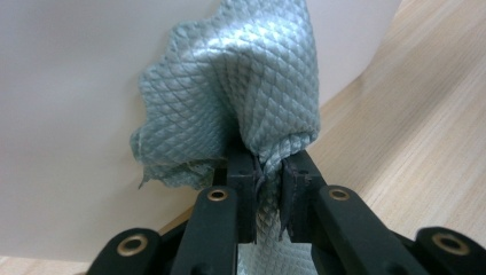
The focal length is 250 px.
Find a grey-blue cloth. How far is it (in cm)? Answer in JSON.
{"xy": [228, 87], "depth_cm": 8.0}
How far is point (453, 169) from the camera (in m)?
0.153
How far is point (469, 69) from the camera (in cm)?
19.3
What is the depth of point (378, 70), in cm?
20.2
